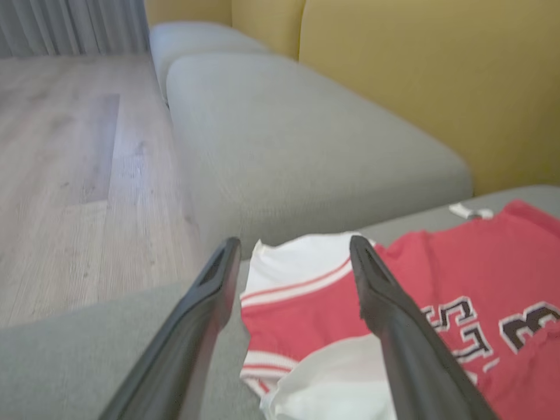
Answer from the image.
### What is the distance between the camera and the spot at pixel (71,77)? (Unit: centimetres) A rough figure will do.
207

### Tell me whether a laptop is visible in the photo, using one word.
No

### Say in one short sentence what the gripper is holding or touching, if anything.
The gripper's jaws are open and don't appear to be holding anything.

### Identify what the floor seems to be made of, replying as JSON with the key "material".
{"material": "wood or wood-look planks"}

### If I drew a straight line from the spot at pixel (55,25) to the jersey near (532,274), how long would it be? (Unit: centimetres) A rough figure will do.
358

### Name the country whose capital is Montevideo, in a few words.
Uruguay

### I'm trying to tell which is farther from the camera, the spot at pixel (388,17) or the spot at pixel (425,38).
spot at pixel (388,17)

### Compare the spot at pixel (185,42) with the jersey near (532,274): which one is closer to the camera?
jersey near (532,274)

